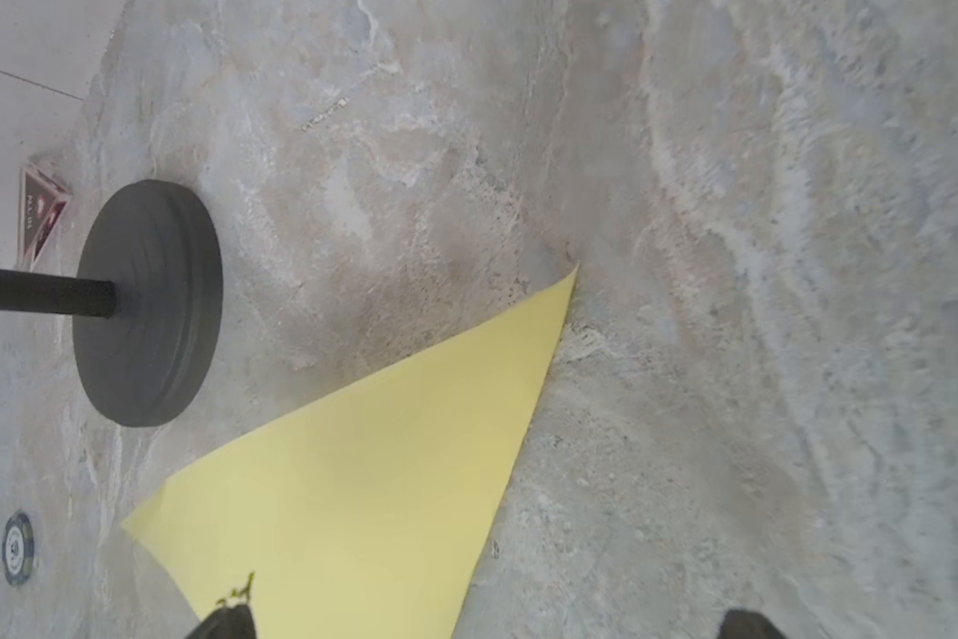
<question>Give me the side offset to the paper at (342, 506), measured from the fingertips. Report lengths in cm.</question>
<answer>5.1 left</answer>
<question>What's the forward offset of the paper at (342, 506) from the fingertips along the tool axis, in cm?</question>
<answer>9.8</answer>
